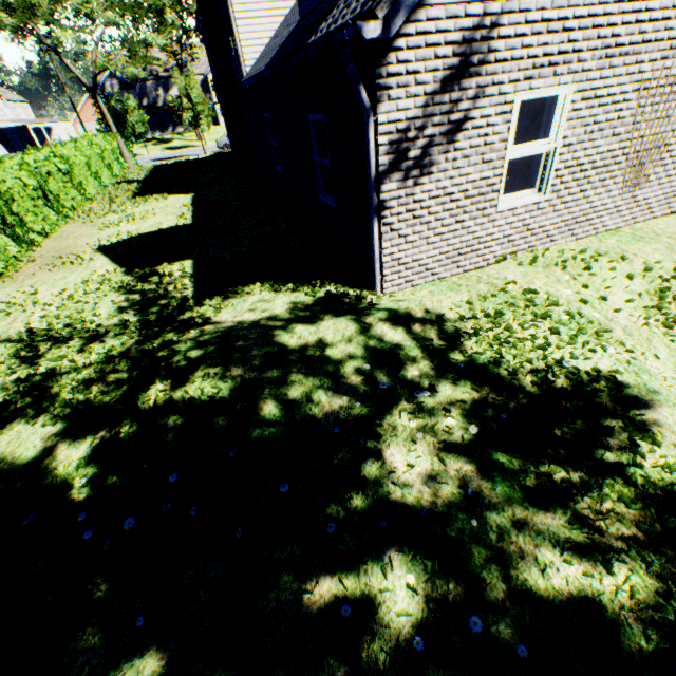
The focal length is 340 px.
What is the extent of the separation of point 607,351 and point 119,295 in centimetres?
846

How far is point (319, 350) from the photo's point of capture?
4203 mm

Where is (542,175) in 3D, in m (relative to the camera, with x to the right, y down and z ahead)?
(3.47, -2.75, 5.74)

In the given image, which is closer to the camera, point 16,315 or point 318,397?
point 318,397

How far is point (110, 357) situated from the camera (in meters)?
5.11

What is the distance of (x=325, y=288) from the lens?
5.81 meters

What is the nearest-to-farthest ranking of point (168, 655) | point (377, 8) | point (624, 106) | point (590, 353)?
point (168, 655) < point (377, 8) < point (590, 353) < point (624, 106)

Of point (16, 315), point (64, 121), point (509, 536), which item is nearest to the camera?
point (509, 536)

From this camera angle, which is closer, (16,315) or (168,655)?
(168,655)

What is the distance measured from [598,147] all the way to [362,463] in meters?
6.44

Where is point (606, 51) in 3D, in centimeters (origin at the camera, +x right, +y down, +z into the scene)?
(382, -407, 480)

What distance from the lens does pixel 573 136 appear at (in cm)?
535

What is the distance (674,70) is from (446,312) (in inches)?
215

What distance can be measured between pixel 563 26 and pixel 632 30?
1275mm

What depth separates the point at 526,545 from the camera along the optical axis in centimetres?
259

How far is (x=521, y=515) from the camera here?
9.07ft

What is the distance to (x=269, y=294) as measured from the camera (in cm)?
602

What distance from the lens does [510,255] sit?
6.16 m

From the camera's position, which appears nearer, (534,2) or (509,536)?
(509,536)

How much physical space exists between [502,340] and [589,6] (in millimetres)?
4516

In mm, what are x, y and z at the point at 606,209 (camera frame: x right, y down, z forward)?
(5132, -2450, 6453)

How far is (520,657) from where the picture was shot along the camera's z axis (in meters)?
2.10

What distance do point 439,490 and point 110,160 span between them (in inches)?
1113
